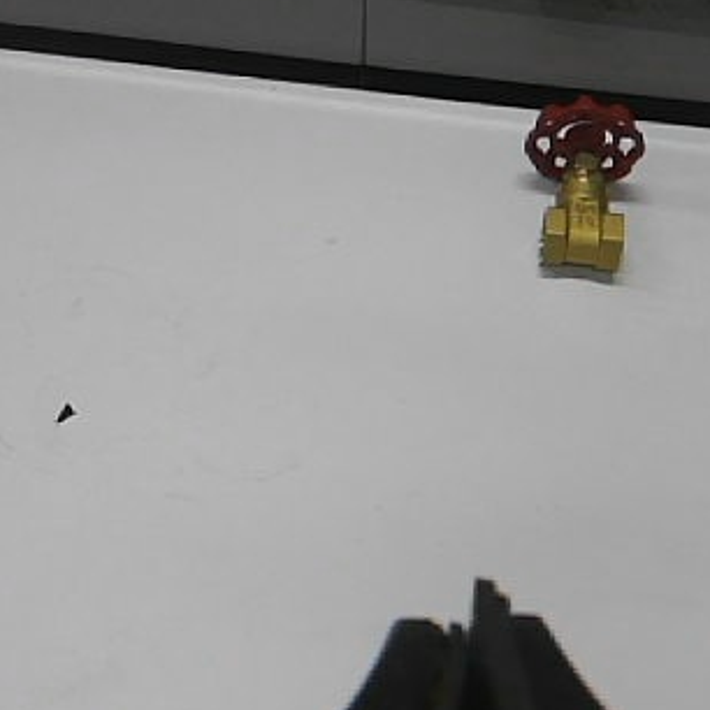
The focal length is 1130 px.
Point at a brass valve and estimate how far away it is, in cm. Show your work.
Position in the image: (583, 145)
Endpoints: (561, 263), (594, 101)
Size in pixels = sqrt((594 - 561)**2 + (263 - 101)**2) = 165 px
Actual size ~ 7.1 cm
Depth = focal length * actual size / size in pixels = 1130 * 7.1 / 165 = 48.6 cm
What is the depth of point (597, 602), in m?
0.38
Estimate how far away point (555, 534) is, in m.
0.40
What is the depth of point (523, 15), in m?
0.53
